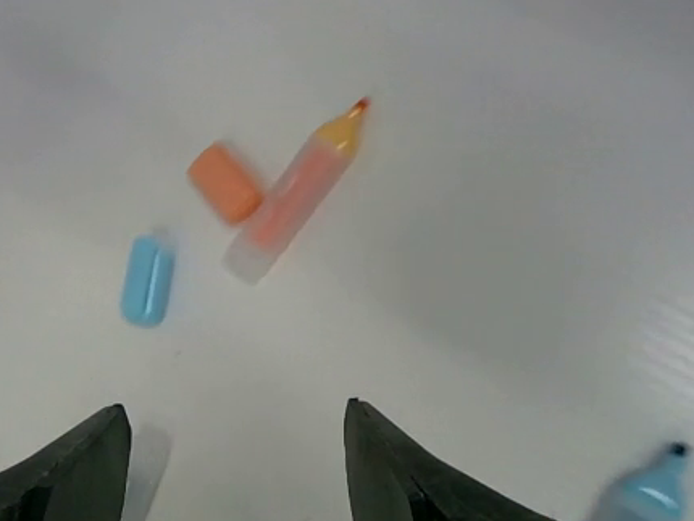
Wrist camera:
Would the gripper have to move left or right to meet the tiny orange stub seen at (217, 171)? left
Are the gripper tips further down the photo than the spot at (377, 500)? No.
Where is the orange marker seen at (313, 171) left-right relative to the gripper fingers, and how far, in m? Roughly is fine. right by 0.03
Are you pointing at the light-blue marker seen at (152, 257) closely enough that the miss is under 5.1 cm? No.
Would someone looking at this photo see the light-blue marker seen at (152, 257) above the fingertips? Yes.
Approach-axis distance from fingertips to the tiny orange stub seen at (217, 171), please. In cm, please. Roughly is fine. 19
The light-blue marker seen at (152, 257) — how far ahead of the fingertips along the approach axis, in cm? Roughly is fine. 16
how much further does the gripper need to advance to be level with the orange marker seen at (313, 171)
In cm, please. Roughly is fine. 17
